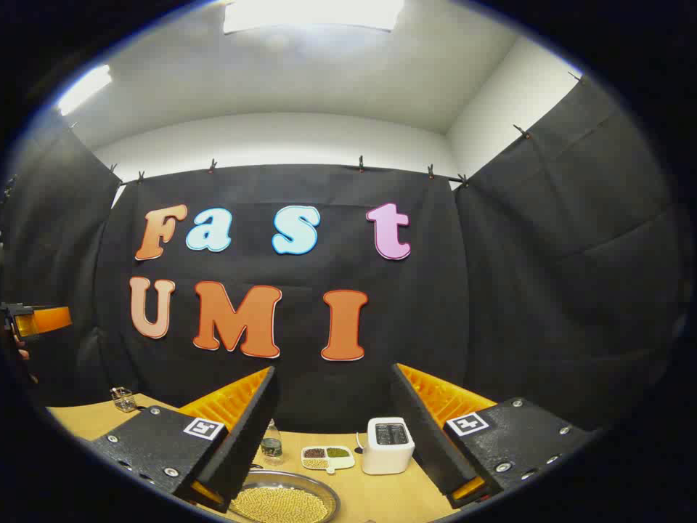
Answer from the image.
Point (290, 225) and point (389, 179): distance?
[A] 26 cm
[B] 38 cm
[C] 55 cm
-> C
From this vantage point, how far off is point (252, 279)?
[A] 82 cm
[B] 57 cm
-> A
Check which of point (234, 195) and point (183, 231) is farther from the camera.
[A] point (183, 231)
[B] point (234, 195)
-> B
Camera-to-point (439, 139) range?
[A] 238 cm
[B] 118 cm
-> A
